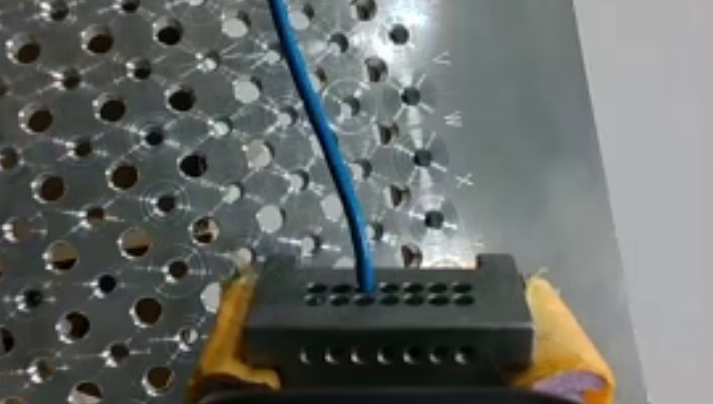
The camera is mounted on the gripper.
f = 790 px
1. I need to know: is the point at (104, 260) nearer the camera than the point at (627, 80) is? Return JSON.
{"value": true}
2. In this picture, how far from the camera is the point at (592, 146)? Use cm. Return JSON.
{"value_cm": 26.3}
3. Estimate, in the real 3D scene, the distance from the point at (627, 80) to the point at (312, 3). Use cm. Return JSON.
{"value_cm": 11.3}
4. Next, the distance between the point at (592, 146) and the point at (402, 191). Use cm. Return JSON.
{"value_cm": 6.7}
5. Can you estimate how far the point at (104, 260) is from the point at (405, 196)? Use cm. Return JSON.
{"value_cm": 9.2}
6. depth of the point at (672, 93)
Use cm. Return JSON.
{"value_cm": 27.8}
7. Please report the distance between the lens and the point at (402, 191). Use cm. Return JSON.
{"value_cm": 25.0}
